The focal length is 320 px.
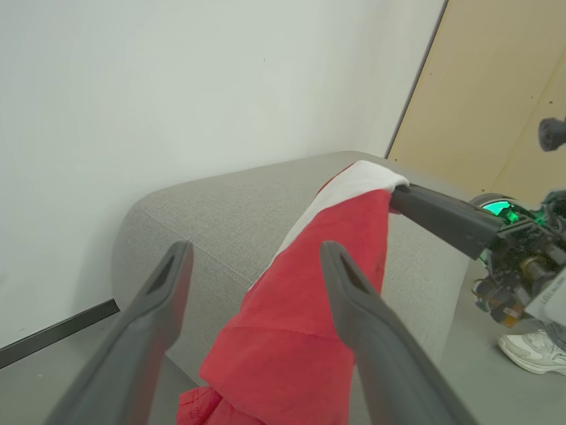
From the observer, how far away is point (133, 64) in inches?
19.70

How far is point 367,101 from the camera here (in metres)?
1.374

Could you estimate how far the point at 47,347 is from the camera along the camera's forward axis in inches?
23.58

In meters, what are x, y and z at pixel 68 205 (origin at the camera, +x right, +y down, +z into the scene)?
(-0.363, -0.011, 0.521)

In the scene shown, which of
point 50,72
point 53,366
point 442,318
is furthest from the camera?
point 53,366

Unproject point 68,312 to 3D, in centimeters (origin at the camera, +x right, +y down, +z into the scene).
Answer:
(-43.2, 20.4, 62.2)

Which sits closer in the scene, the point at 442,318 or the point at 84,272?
the point at 442,318

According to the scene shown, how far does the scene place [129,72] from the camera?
50.1cm

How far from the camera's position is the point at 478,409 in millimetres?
759

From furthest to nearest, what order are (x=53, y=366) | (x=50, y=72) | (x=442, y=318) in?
(x=53, y=366) > (x=442, y=318) > (x=50, y=72)

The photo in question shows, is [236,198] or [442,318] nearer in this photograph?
[442,318]

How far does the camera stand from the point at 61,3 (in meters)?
0.385

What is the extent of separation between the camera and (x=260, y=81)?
0.768 meters

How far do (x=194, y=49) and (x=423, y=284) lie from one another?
56.1 centimetres

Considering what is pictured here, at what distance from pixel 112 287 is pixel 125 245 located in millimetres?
94

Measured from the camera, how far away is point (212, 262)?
46.2cm

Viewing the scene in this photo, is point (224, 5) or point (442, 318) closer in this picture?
point (442, 318)

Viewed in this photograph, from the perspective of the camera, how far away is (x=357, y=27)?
102.4cm

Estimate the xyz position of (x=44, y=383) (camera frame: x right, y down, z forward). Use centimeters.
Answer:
(-42.3, 30.6, 53.9)

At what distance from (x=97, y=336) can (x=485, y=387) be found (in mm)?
943

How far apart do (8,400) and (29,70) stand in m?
0.530

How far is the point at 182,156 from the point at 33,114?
0.292 m

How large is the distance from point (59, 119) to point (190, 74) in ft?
0.819
